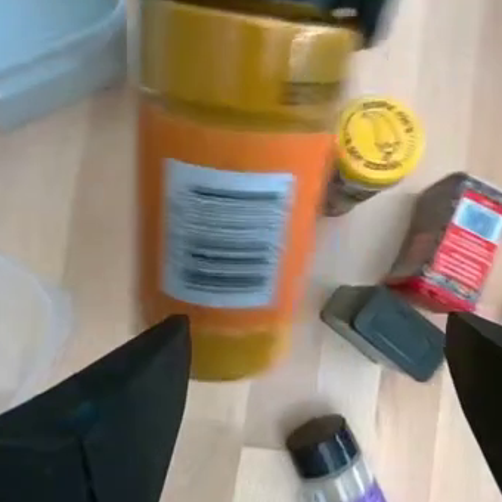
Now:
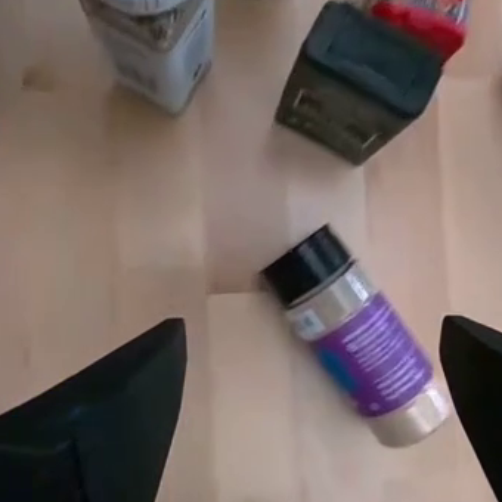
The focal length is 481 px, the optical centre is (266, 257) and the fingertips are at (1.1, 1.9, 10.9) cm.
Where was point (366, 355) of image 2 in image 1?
out of view
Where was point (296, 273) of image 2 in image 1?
[312, 460]
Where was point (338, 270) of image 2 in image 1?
[344, 466]
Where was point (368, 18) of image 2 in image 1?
[403, 301]
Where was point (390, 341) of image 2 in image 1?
out of view
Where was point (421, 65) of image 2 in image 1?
[431, 349]
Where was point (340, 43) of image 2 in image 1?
[379, 319]
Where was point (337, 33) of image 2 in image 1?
[378, 312]
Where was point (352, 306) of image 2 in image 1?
[350, 496]
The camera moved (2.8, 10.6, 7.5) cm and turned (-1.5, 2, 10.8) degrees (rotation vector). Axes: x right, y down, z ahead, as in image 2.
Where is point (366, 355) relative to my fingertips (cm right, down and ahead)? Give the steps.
Same point in image 1: out of view, so can't triangulate
Estimated depth: about 22.7 cm
Right of the camera = (x - centre x) * depth / focal length = (366 - 266) * 22.7 / 481 = 4.7 cm
Down from the camera = (y - centre y) * depth / focal length = (355 - 257) * 22.7 / 481 = 4.6 cm
From the fingertips = (right, down, depth) - fingertips = (4.7, 4.6, 22.7) - (1.1, 1.9, 10.9) = (3.6, 2.7, 11.8) cm
Between the fingers? no
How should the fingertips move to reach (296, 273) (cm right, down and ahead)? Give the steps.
Same point in image 1: (312, 460)
Lens distortion: small
Without the rotation = (312, 460) rotated by (1.5, -2, -10.8) degrees = (330, 434)
Shift in y = 434 - 273 = 161 px
Pixels from centre = 434 - 257 = 177 px
Depth = (focal length * move down - pixels from centre * move ahead) / shift = (481 * 10.6 - 177 * 7.5) / 161 = (5098.6 - 1327.5) / 161 = 3771.1 / 161 = 23.4 cm
Right of the camera = (x - centre x) * depth / focal length = (296 - 266) * 23.4 / 481 = 1.5 cm
Down from the camera = (y - centre y) * depth / focal length = (273 - 257) * 23.4 / 481 = 0.8 cm
From the fingertips = (right, down, depth) - fingertips = (1.5, 0.8, 23.4) - (1.1, 1.9, 10.9) = (0.4, -1.1, 12.5) cm
Between the fingers? no
